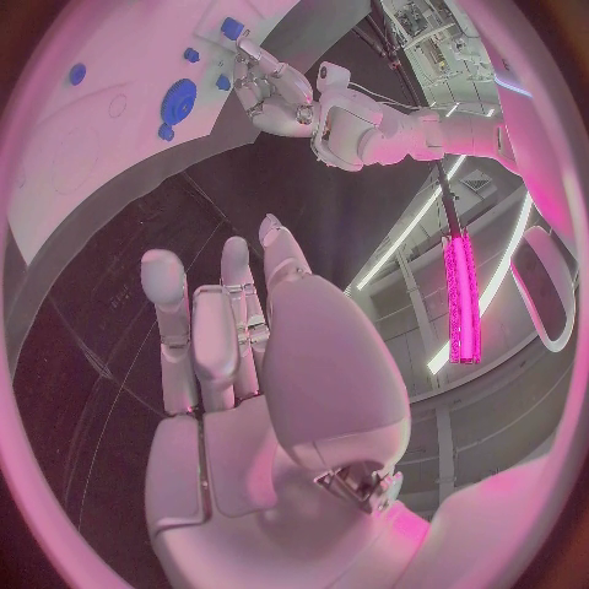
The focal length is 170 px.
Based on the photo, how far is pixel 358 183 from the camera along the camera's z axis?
39.71 inches

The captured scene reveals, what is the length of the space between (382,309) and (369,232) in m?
1.890

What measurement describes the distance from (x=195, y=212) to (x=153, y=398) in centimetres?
73.6

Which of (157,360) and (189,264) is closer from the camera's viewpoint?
(157,360)

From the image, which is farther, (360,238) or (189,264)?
(360,238)

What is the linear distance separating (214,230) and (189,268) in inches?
9.30

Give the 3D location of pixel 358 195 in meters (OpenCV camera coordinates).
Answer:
(0.505, -0.568, 1.055)

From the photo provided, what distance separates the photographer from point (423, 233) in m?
2.397

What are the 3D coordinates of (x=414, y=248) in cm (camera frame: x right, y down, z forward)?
(240.0, -69.7, 259.8)

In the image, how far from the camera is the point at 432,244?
2.344 metres

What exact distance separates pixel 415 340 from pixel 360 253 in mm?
1870

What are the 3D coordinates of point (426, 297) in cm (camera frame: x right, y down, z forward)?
(218.8, 4.8, 210.2)

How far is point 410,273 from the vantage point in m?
2.216

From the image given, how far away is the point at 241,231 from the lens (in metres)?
0.933

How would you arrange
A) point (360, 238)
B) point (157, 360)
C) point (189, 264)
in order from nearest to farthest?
point (157, 360) → point (189, 264) → point (360, 238)

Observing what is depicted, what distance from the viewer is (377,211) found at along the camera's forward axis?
1130 millimetres

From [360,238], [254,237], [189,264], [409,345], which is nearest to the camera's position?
[189,264]

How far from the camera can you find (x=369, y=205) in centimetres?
110.2

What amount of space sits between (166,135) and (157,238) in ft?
2.004

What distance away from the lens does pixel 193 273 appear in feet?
2.367

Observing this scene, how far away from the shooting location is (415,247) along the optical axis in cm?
255.8

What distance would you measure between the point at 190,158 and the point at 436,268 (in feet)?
10.810

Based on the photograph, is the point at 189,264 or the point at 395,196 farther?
the point at 395,196
